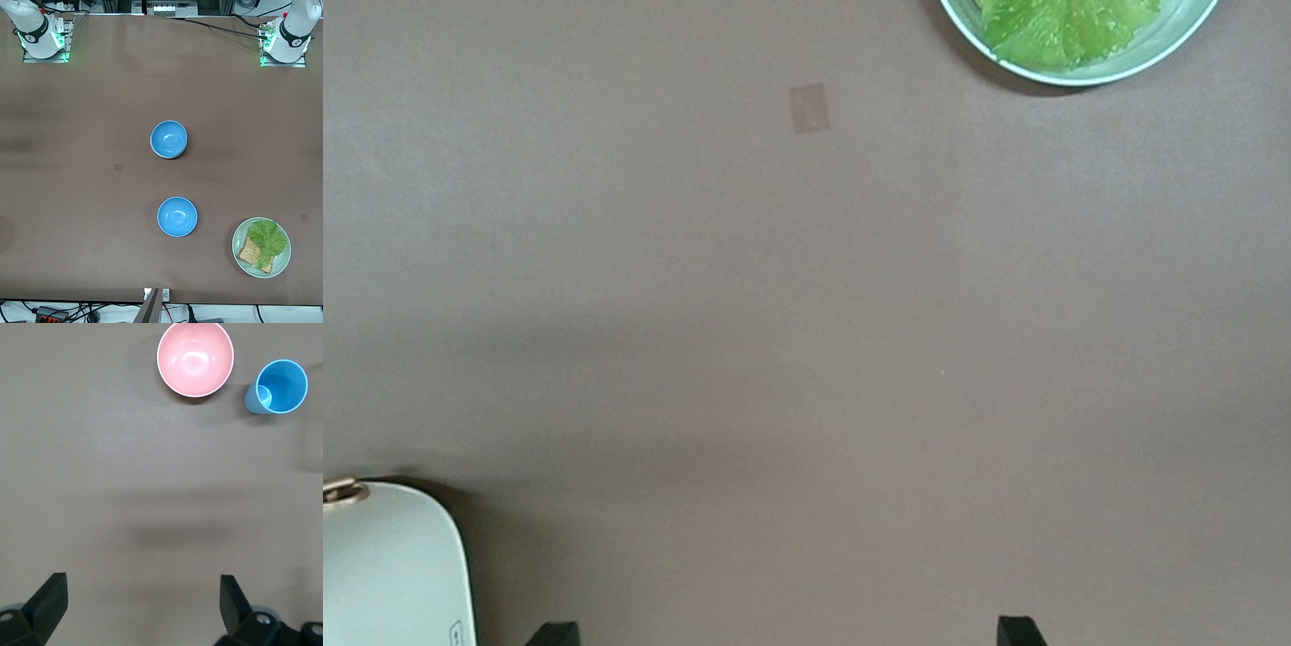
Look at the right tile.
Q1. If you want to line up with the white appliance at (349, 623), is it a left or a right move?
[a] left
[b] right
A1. a

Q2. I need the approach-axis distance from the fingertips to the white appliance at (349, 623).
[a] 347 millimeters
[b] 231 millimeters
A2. b

